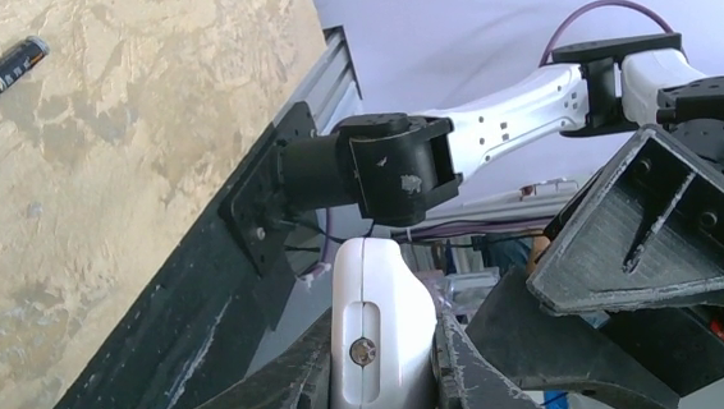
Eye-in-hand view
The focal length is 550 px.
camera range to the point at x=491, y=148 (mm) ... 474
the point at x=197, y=229 to the point at x=118, y=185 depth separation (mm) ... 62
farthest of the point at x=141, y=81 and the point at x=537, y=321 ... point at x=141, y=81
measured distance the point at x=118, y=185 to the point at x=141, y=81 (mm) ... 69
more distant: the point at x=619, y=366 or the point at x=392, y=353 ... point at x=619, y=366
the point at x=392, y=353–the point at x=619, y=366 distance (mm) ... 175
Euclidean the point at x=491, y=148–the point at x=537, y=321 (mm) ... 263
